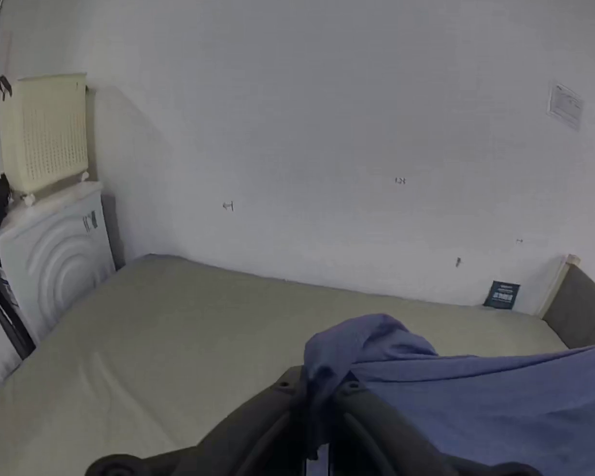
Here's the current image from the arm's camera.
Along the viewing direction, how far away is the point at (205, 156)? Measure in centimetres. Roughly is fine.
101 centimetres

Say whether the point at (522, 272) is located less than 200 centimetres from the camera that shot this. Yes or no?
yes

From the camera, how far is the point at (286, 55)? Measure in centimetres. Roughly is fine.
82 centimetres

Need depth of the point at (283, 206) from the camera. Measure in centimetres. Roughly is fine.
104 centimetres

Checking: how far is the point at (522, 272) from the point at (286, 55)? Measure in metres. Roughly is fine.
1.31 metres

